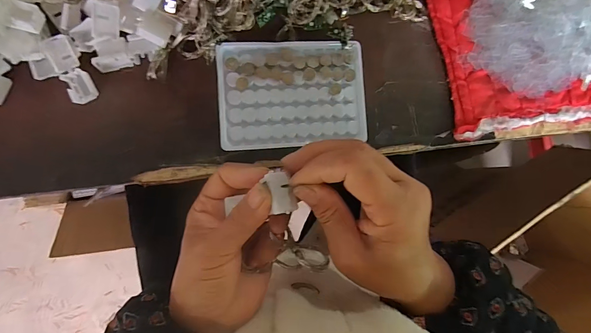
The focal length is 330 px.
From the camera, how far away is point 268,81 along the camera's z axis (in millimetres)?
292

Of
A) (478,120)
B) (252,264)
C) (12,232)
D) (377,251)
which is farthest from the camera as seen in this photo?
(12,232)

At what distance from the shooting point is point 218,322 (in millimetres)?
230

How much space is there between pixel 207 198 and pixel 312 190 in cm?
8.6

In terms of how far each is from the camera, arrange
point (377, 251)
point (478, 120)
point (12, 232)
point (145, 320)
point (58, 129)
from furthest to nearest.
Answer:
1. point (12, 232)
2. point (478, 120)
3. point (58, 129)
4. point (145, 320)
5. point (377, 251)

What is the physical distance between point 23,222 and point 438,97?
110.6 cm

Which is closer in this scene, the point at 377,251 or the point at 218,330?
the point at 377,251

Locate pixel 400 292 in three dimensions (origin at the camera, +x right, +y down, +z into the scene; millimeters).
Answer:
(68, 82, 213)

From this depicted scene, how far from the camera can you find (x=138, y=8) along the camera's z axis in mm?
272

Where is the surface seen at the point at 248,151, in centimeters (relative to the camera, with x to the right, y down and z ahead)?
(-4.3, -1.4, 30.5)

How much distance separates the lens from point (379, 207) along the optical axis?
188 millimetres

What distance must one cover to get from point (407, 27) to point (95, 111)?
0.306 m

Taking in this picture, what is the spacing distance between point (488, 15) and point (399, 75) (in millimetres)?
112

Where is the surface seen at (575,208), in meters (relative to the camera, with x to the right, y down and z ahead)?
(0.696, 0.104, 0.808)

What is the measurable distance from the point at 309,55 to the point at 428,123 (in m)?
0.137

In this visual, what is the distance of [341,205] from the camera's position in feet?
0.691

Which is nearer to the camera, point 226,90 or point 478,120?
point 226,90

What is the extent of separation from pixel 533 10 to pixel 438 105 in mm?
136

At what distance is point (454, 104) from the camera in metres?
0.329

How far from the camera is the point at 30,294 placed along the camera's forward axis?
931 mm

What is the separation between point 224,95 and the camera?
0.290m

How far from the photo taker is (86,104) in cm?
29.0

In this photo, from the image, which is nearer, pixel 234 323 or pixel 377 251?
pixel 377 251
